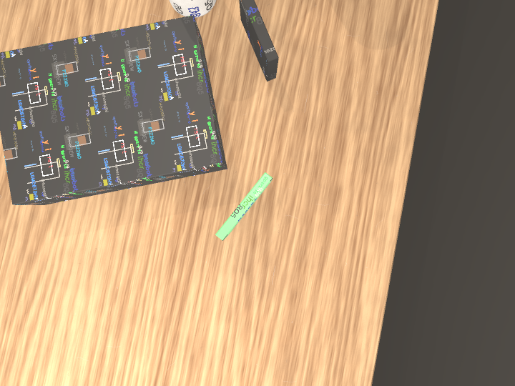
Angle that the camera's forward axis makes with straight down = 2 deg
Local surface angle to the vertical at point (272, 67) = 0 deg
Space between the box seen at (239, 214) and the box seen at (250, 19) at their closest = 4.1 in
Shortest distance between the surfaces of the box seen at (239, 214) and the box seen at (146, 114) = 1.4 in
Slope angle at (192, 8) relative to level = 90 deg
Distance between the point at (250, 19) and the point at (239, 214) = 7.3 in
